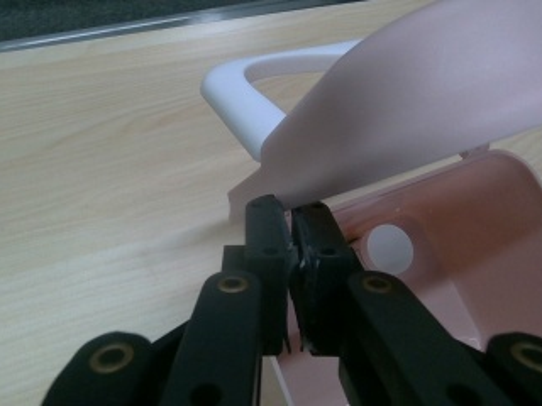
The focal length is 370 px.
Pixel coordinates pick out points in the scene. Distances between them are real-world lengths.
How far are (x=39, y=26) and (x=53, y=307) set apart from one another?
1172 mm

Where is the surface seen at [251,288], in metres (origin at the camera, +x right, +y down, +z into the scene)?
(-0.004, 0.017, 0.072)

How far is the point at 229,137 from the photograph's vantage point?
1.193 ft

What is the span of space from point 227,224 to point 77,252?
5.13 inches

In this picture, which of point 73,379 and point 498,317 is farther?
point 498,317

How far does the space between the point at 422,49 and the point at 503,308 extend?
32.4 centimetres

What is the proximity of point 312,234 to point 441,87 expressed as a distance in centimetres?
4.1

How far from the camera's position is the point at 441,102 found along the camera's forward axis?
0.07m

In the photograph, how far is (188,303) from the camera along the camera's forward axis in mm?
305

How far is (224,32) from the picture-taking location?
40.4 cm

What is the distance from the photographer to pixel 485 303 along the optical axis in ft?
1.10

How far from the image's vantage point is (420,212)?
36.9 centimetres

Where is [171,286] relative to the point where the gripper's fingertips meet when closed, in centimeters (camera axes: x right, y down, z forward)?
(-8.7, 6.3, 19.3)

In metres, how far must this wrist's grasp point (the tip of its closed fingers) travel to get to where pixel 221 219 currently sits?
0.23

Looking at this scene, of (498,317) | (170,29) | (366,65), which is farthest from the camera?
(170,29)

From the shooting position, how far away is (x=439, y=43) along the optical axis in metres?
0.07

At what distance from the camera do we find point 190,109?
0.36 m

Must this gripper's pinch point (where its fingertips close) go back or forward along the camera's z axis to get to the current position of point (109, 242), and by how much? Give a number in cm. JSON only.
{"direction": "forward", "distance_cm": 19.3}

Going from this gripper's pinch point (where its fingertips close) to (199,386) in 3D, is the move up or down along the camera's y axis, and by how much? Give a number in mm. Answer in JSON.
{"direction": "down", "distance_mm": 18}

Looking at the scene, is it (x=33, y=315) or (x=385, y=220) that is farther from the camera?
(x=385, y=220)

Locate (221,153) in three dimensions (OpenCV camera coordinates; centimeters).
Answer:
(-4.9, -4.9, 35.6)

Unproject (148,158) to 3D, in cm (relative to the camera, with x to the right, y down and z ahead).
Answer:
(-11.6, -4.2, 33.9)

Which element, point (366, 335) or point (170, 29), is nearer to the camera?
point (366, 335)

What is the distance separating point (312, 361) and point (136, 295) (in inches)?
6.15

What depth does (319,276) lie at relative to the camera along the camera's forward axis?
3.15 inches

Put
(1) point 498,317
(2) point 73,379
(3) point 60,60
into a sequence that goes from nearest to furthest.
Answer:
(2) point 73,379 < (1) point 498,317 < (3) point 60,60

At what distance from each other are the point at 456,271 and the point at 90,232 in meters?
0.34
